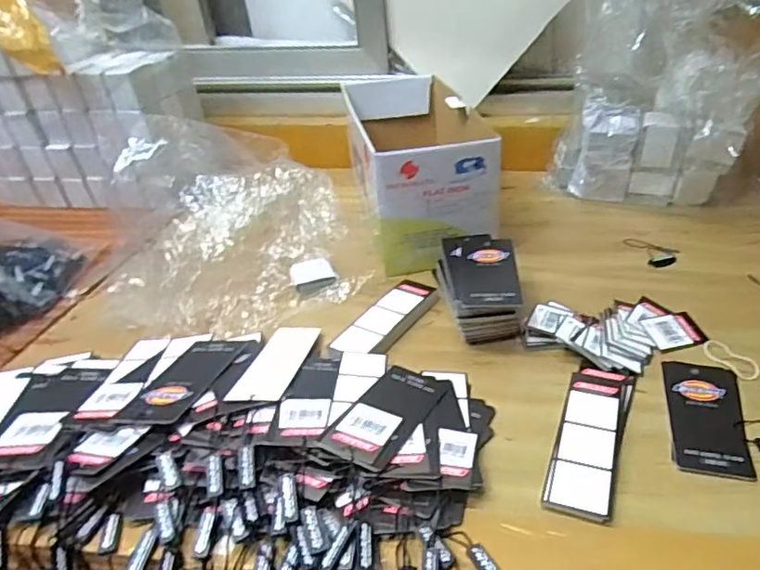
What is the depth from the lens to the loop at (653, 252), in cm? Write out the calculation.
Opposite edges: (622, 241), (678, 257)
Physical size parallel to the image plane ≈ 6.2 cm
Size in the image = √((678 - 622)² + (257 - 241)²) = 58 px
Focal length ≈ 560 px
Depth = focal length · physical size / size in the image = 560 · 6.2 / 58 = 59.9 cm
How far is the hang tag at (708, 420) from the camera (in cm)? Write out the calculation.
Opposite edges: (700, 364), (714, 476)
Physical size parallel to the image plane ≈ 8.1 cm
Size in the image = √((714 - 700)² + (476 - 364)²) = 113 px
Depth = focal length · physical size / size in the image = 560 · 8.1 / 113 = 40.1 cm
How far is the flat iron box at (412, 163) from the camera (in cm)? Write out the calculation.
Opposite edges: (420, 75), (420, 271)
Physical size parallel to the image plane ≈ 23.1 cm
Size in the image = 271 - 75 = 196 px
Depth = focal length · physical size / size in the image = 560 · 23.1 / 196 = 66.0 cm
